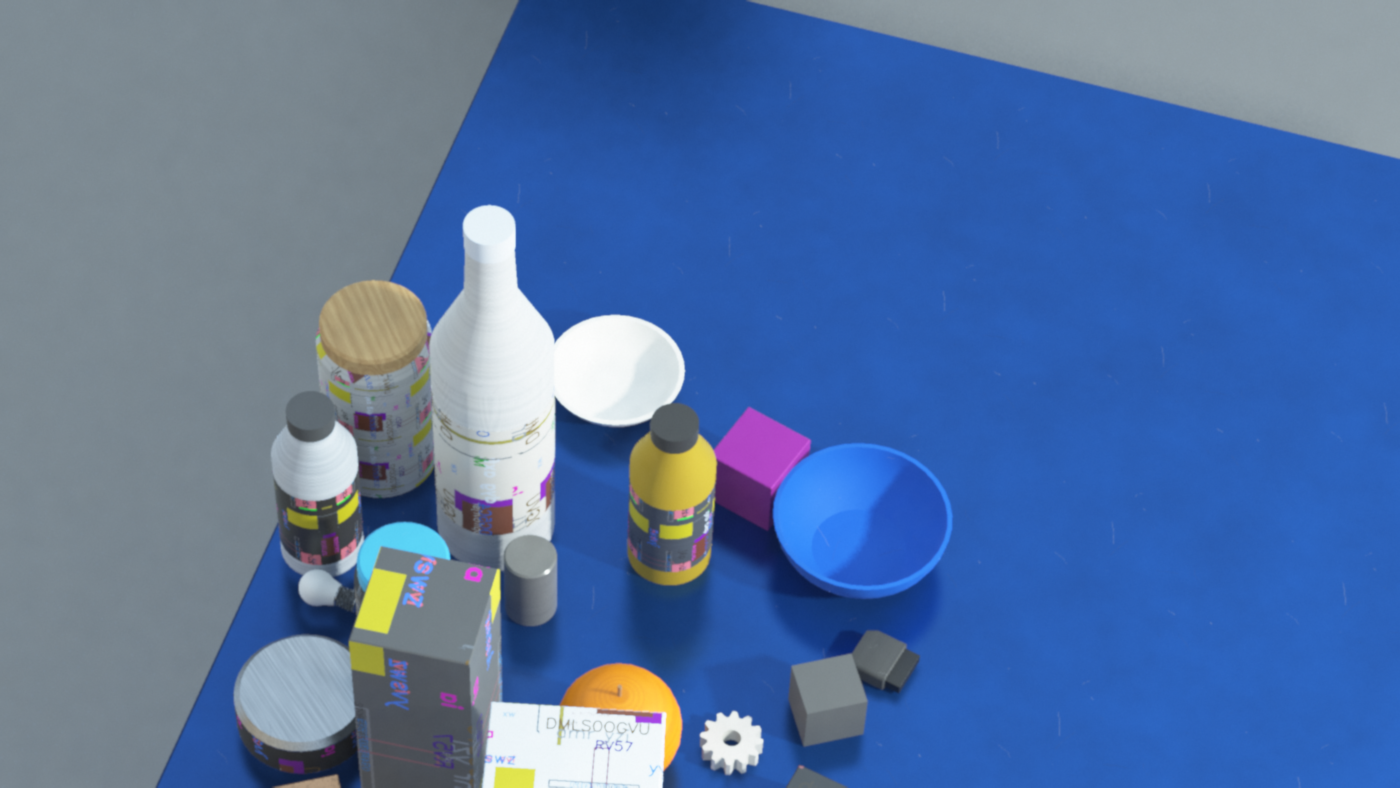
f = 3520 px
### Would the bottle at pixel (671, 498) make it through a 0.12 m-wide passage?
yep

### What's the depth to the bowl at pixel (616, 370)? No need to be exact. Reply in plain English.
The depth is 2.4 m.

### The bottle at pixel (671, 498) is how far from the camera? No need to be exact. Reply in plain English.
2.2 m, roughly.

